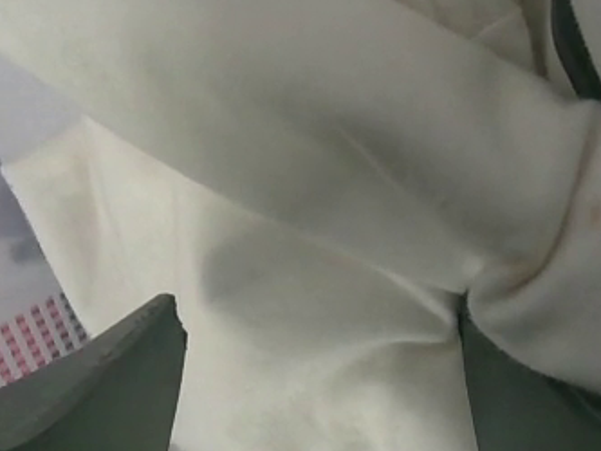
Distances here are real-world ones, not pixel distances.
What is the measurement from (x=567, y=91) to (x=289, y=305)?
0.072 metres

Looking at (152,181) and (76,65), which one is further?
(152,181)

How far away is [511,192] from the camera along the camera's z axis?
0.371 ft

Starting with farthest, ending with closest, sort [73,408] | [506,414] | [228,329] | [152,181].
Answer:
[152,181] > [228,329] > [506,414] > [73,408]

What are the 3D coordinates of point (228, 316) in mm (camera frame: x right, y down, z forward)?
(-17, 21, 166)

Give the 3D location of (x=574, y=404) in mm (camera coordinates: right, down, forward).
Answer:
(34, 22, 85)

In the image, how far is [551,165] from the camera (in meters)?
0.114

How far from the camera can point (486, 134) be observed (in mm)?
115

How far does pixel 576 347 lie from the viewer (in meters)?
0.102

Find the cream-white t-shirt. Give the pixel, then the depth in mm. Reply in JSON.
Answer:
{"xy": [293, 123], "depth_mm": 125}

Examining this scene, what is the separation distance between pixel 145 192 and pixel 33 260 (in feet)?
1.555

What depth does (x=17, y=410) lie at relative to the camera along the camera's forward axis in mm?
85

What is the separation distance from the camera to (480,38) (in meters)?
0.124

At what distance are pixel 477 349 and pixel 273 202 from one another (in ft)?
0.158

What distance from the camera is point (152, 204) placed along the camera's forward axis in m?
0.199

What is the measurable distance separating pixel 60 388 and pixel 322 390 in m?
0.079

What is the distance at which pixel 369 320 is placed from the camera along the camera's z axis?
0.143 m
